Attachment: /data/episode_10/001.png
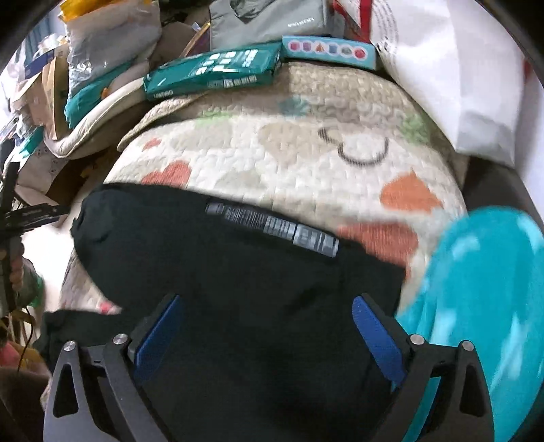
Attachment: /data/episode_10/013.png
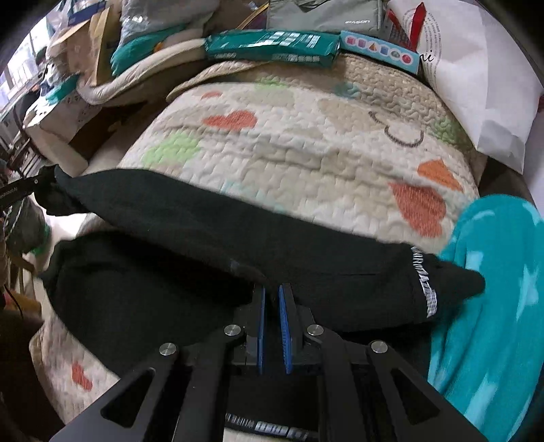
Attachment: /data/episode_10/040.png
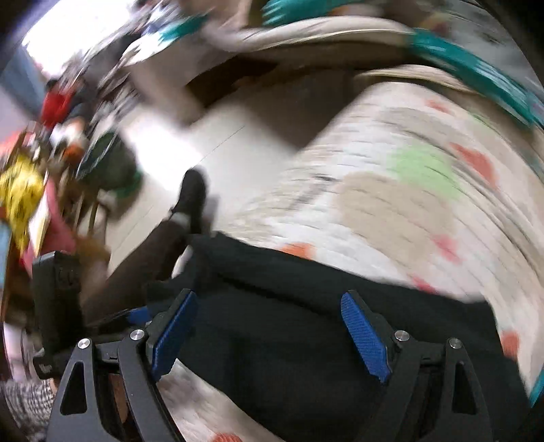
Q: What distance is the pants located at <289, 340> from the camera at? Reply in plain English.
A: Looking through the camera, the pants located at <289, 340> is about 0.143 m away.
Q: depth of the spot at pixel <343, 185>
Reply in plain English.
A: The spot at pixel <343, 185> sits 0.201 m from the camera.
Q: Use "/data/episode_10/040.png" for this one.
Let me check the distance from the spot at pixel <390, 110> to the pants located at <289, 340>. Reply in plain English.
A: The real-world distance between the spot at pixel <390, 110> and the pants located at <289, 340> is approximately 0.324 m.
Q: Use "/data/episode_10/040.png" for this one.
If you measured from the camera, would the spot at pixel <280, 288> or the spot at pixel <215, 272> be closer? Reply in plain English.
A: Of the spot at pixel <280, 288> and the spot at pixel <215, 272>, nearest the camera position is the spot at pixel <280, 288>.
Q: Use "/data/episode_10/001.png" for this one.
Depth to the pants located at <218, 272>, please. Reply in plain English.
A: The z-distance from the camera to the pants located at <218, 272> is 0.207 m.
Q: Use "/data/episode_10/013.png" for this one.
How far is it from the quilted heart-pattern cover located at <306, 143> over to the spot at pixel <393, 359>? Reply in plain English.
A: The estimated distance from the spot at pixel <393, 359> to the quilted heart-pattern cover located at <306, 143> is 0.265 m.
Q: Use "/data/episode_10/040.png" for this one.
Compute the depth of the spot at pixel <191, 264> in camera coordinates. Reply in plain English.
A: The distance between the lens and the spot at pixel <191, 264> is 0.198 m.
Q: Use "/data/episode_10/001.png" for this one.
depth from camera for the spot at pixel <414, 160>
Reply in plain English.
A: In camera coordinates, the spot at pixel <414, 160> has a depth of 0.264 m.
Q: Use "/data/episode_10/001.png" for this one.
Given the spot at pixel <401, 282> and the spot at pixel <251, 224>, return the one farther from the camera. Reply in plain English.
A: Between the spot at pixel <401, 282> and the spot at pixel <251, 224>, the more distant from the lens is the spot at pixel <251, 224>.
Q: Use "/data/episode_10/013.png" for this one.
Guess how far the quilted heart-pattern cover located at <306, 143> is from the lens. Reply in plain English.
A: From the lens, the quilted heart-pattern cover located at <306, 143> is about 0.260 m away.
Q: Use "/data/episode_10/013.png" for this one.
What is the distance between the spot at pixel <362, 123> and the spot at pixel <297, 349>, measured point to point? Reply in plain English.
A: Going straight from the spot at pixel <362, 123> to the spot at pixel <297, 349> covers 0.365 m.
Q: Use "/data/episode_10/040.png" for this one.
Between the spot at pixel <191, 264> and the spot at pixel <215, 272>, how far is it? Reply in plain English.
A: The spot at pixel <191, 264> lies at a distance from the spot at pixel <215, 272> of about 0.033 m.
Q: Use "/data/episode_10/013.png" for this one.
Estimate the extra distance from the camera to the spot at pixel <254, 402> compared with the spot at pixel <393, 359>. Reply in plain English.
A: The front-to-back separation from the spot at pixel <393, 359> back to the spot at pixel <254, 402> is 0.049 m.
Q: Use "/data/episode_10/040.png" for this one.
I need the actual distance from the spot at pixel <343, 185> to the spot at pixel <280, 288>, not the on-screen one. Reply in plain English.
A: Measured point to point, the spot at pixel <343, 185> and the spot at pixel <280, 288> are 0.122 m apart.
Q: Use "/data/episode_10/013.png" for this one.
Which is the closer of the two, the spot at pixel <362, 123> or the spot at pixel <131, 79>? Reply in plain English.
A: Comparing the spot at pixel <362, 123> with the spot at pixel <131, 79>, the nearer to the camera is the spot at pixel <362, 123>.
